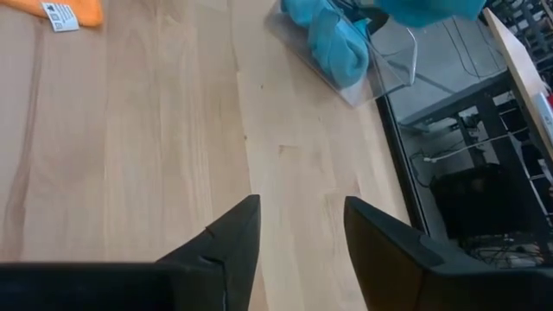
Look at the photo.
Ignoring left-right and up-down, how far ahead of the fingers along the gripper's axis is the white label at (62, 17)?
roughly 177 mm

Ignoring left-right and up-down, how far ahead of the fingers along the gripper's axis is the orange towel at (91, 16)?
roughly 194 mm

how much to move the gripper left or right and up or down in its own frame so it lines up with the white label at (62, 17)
left 200 mm and up 84 mm

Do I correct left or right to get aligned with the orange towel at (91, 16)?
left

